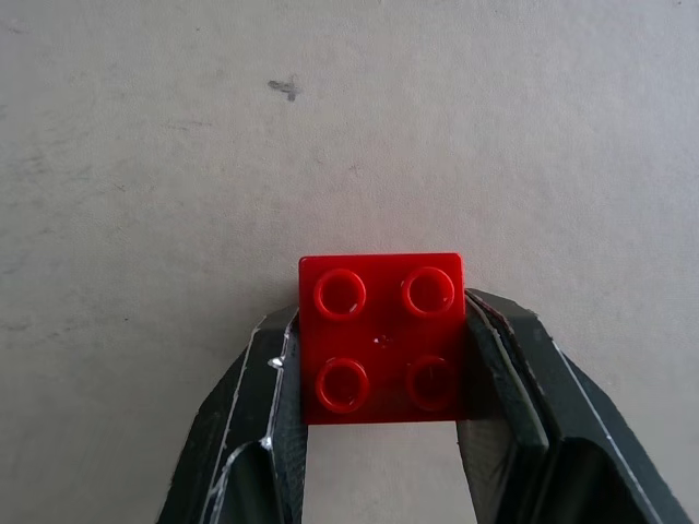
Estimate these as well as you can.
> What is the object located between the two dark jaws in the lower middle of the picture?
It is a red toy building brick.
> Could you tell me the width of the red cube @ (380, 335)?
3.0 cm.
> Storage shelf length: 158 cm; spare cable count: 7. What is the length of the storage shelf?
The storage shelf is 158 cm long.
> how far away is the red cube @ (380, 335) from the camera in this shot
7.9 cm.
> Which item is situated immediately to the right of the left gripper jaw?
The red toy brick is immediately to the right of the left gripper jaw.
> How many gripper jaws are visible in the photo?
Two gripper jaws are visible.
